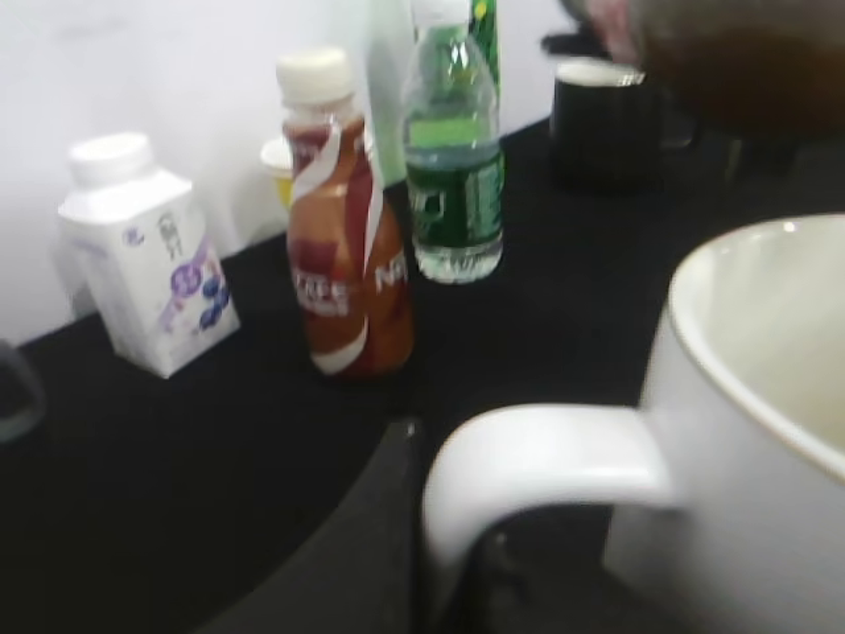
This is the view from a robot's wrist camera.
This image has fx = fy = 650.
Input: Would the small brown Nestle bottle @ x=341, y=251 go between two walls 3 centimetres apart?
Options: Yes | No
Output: No
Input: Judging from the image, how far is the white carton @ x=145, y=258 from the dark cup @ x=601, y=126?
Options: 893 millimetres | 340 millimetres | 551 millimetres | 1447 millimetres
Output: 340 millimetres
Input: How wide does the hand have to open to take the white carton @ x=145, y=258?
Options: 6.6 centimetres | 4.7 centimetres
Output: 6.6 centimetres
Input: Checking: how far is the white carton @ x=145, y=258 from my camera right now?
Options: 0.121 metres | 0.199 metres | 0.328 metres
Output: 0.328 metres
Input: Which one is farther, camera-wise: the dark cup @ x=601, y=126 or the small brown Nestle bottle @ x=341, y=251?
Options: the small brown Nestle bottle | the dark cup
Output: the dark cup
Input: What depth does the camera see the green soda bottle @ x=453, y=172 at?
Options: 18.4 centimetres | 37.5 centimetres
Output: 37.5 centimetres
